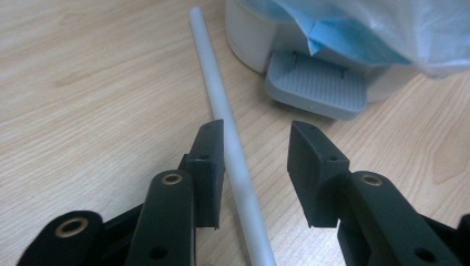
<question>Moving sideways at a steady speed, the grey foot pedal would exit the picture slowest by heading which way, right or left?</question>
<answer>Left</answer>
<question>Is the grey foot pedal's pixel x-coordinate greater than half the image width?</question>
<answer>Yes</answer>
